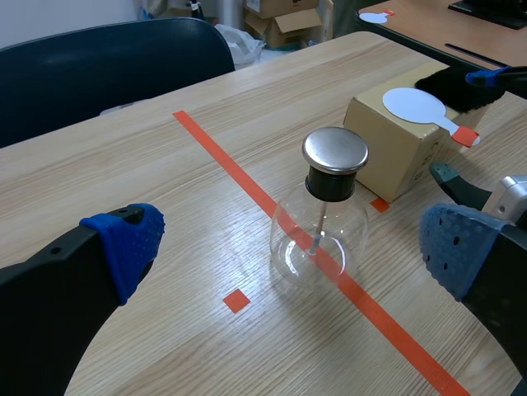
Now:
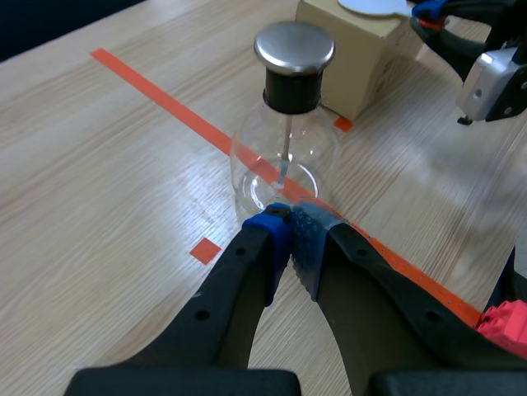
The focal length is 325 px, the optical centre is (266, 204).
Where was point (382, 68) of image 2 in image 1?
[421, 161]
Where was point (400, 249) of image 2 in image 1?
[416, 334]
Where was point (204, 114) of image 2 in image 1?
[257, 178]
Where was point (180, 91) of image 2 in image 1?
[240, 155]
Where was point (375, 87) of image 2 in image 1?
[414, 175]
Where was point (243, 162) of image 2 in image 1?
[282, 227]
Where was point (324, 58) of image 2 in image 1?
[359, 163]
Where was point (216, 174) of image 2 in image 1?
[258, 233]
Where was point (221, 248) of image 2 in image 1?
[250, 301]
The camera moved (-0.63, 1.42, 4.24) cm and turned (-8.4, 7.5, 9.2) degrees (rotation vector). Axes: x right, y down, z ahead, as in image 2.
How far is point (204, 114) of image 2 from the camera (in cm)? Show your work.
In image 1: (257, 178)
Lens distortion: small
Without the rotation = (257, 178) rotated by (8.4, -7.5, -9.2) degrees = (205, 134)
Disparity in y = 134 - 114 = 20 px
Pixels from centre = 134 - 204 = -70 px
Depth = (focal length * move down - pixels from centre * move ahead) / disparity = (325 * 1.42 - (-70) * 4.24) / 20 = (461.5 - (-296.8)) / 20 = 758.3 / 20 = 37.9 cm
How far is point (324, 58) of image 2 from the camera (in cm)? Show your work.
In image 1: (359, 163)
Lens distortion: small
Without the rotation = (359, 163) rotated by (8.4, -7.5, -9.2) degrees = (305, 104)
Disparity in y = 104 - 58 = 46 px
Pixels from centre = 104 - 204 = -100 px
Depth = (focal length * move down - pixels from centre * move ahead) / disparity = (325 * 1.42 - (-100) * 4.24) / 46 = (461.5 - (-424)) / 46 = 885.5 / 46 = 19.2 cm
